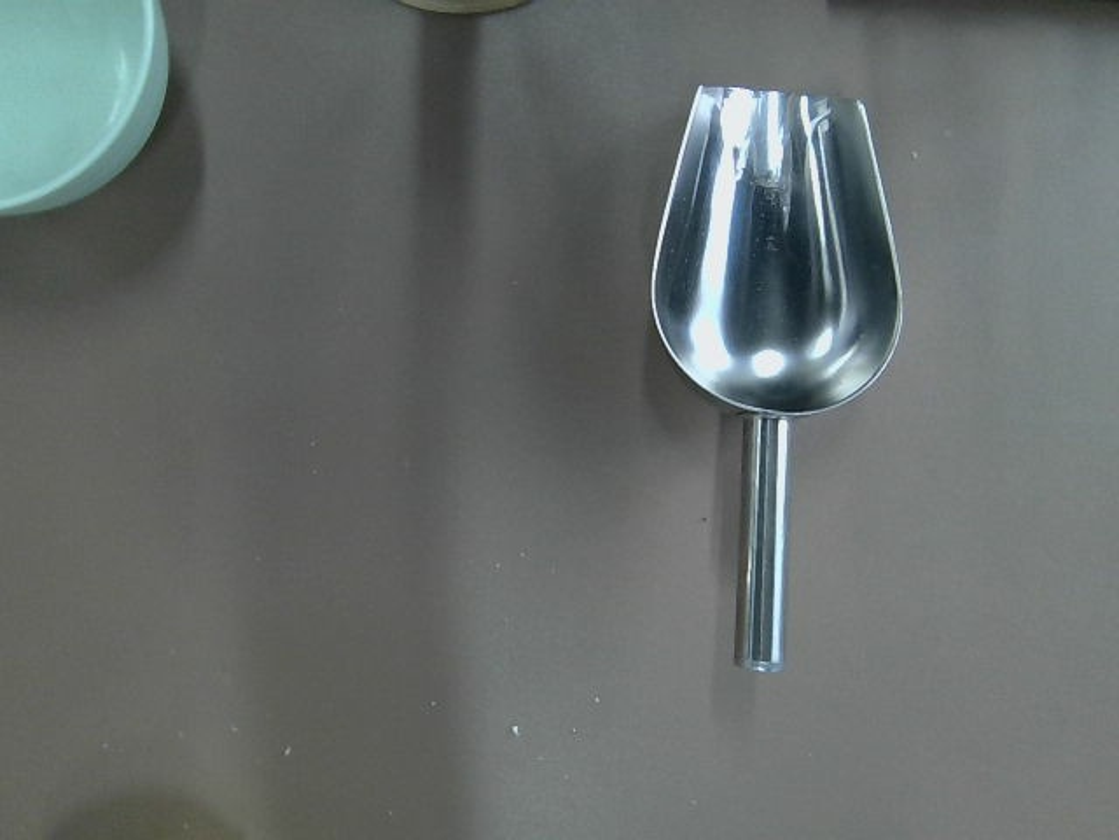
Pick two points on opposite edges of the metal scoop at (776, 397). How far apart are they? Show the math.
Physical size ≈ 23.2 cm
Edge pixels: (776, 91), (776, 669)
Apparent size = 669 - 91 = 578 px
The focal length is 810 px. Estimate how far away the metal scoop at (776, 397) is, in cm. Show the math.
Distance = focal length * physical size / apparent size = 810 * 23.2 / 578 = 32.5 cm
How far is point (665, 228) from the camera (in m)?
0.314
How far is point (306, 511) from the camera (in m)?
0.344
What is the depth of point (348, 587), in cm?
34.4
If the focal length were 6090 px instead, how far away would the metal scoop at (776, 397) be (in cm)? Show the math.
Distance = focal length * physical size / apparent size = 6090 * 23.2 / 578 = 244.4 cm
